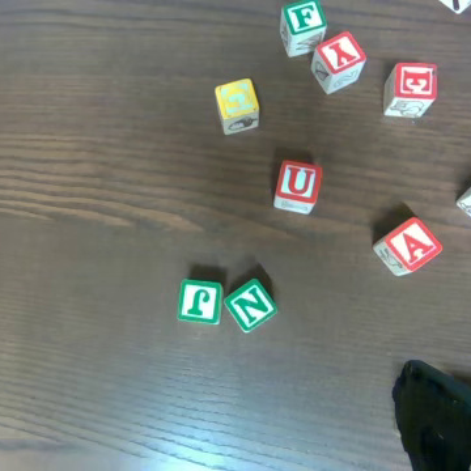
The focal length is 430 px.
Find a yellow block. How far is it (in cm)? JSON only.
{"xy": [236, 93], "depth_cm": 34.4}
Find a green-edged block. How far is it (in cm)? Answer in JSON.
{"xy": [250, 305], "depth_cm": 30.9}
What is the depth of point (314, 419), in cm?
31.4
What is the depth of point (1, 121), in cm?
40.7
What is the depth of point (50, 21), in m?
0.42
